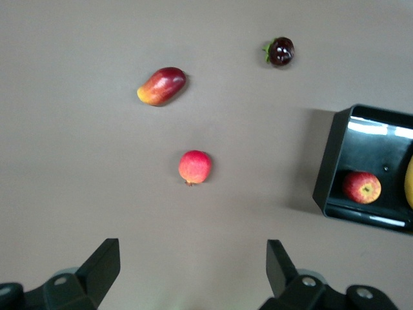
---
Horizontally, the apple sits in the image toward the right.
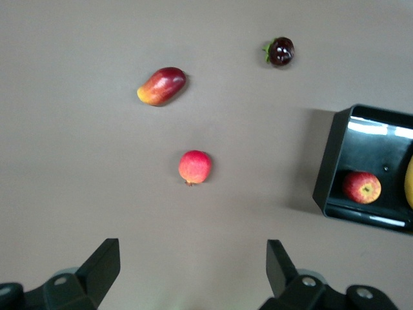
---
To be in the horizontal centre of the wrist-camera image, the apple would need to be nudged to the left.
